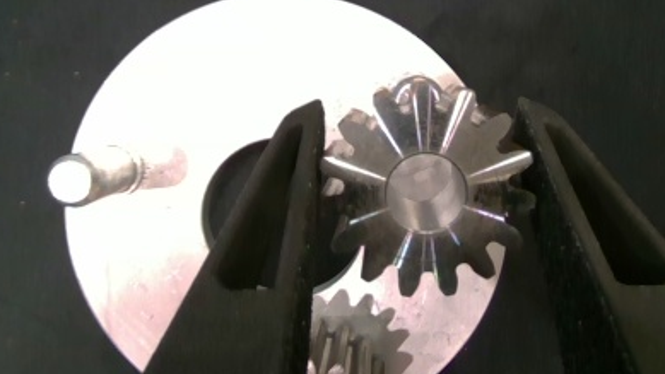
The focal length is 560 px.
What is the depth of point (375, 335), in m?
0.172
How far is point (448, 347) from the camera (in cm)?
17.3
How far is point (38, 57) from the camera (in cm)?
17.7
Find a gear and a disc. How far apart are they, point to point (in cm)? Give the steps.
Gear: at (417, 161), depth: about 10.4 cm
Disc: at (265, 52), depth: about 16.7 cm
Offset in the image plane: about 5.0 cm
Depth offset = 16.7 - 10.4 = 6.3 cm
Straight-line distance = sqrt(offset in the image plane^2 + depth offset^2) = sqrt(5.0^2 + 6.3^2) = 8.0 cm
